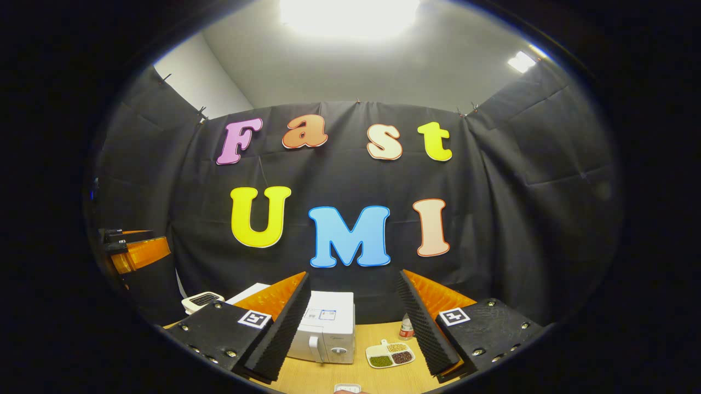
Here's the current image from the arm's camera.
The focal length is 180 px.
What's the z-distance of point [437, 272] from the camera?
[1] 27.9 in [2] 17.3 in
[1] 27.9 in
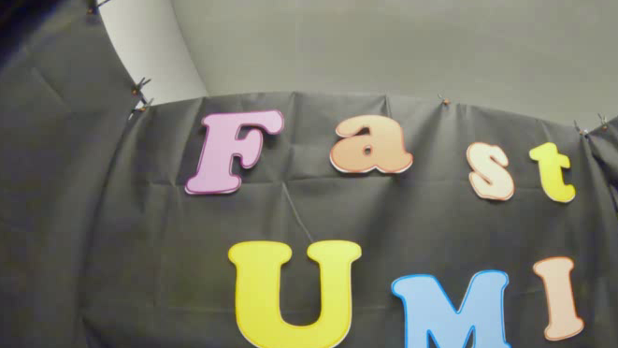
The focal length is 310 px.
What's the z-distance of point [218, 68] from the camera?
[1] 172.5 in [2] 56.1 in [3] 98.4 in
[3] 98.4 in
